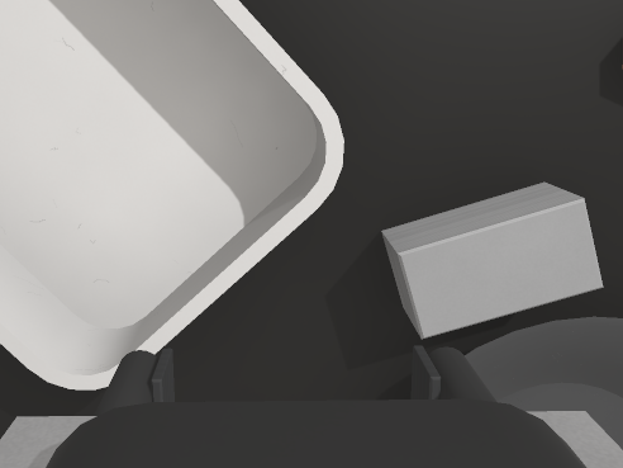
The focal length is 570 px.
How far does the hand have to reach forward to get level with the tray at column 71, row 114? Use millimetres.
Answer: 73 mm
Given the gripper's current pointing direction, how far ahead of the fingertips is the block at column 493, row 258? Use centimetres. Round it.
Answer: 5 cm
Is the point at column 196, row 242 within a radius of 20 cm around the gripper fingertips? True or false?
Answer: True
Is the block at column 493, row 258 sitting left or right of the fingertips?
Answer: Right
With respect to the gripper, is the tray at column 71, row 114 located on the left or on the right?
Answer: Left
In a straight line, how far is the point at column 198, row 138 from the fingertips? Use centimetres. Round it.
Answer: 9 cm
